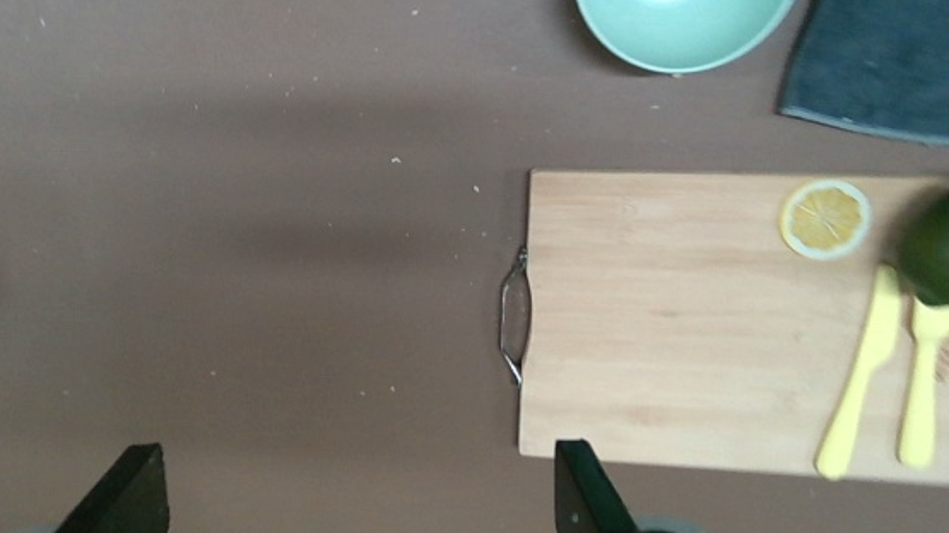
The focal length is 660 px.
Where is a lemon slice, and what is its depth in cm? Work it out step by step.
Location: (825, 221)
Opposite edges: (780, 220), (871, 220)
Apparent span = 871 − 780 = 91 px
Physical span ≈ 6.0 cm
Depth = focal length × physical span ÷ apparent span = 660 × 6.0 ÷ 91 = 43.5 cm
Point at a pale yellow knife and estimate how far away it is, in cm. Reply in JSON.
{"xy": [886, 303], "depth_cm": 47.1}
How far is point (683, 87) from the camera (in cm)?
46.0
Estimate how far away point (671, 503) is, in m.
0.54
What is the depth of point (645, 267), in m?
0.49
